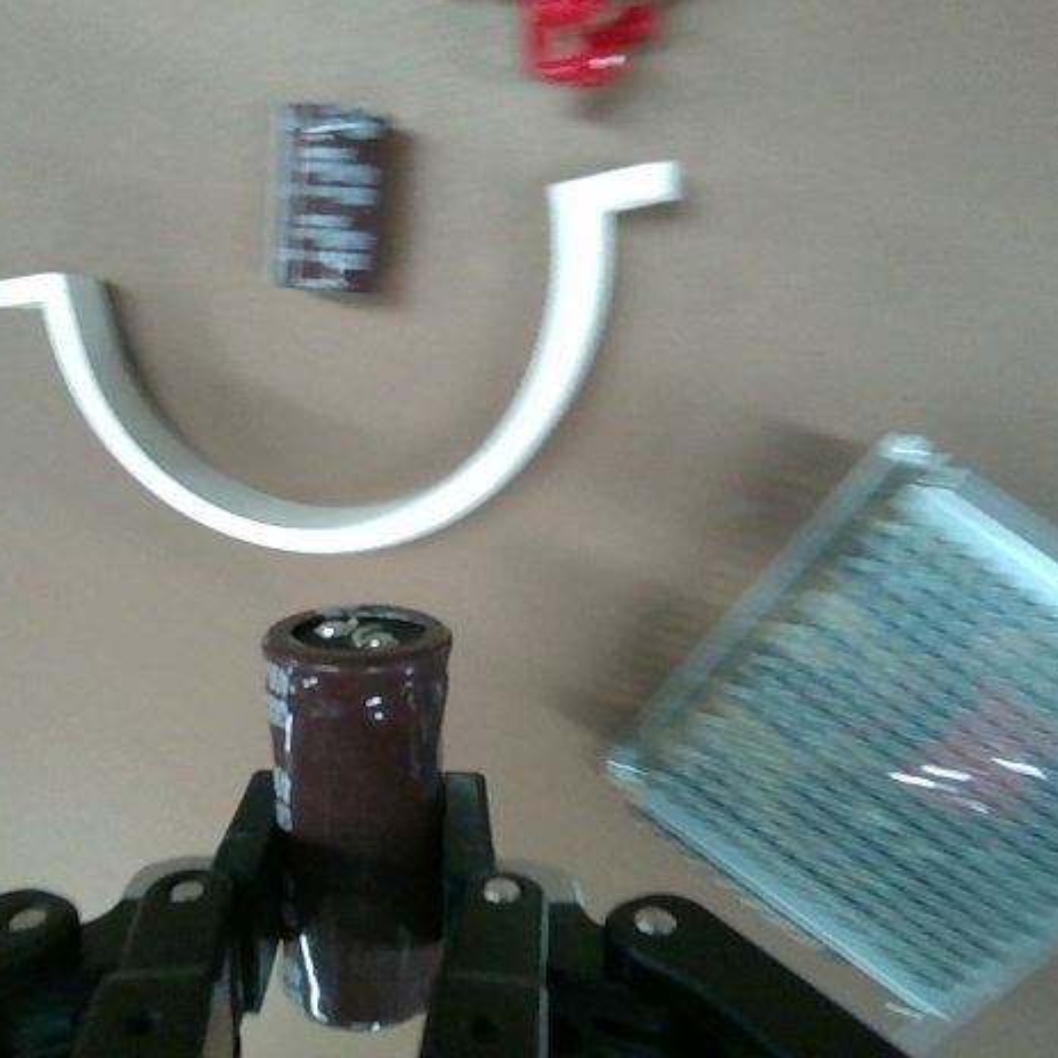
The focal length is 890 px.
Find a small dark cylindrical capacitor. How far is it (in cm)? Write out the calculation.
Pixel: (355, 675)
Endpoints: (277, 818), (439, 818)
Span in pixels = 439 - 277 = 162 px
Physical span ≈ 2.6 cm
Depth = focal length · physical span / span in pixels = 890 · 2.6 / 162 = 14.3 cm
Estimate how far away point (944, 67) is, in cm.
20.7
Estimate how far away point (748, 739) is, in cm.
23.0
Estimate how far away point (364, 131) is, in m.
0.226
